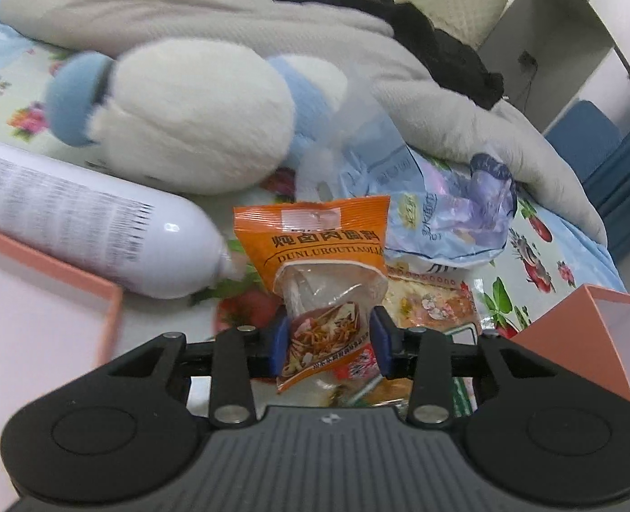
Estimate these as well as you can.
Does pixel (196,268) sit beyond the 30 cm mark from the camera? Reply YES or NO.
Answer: NO
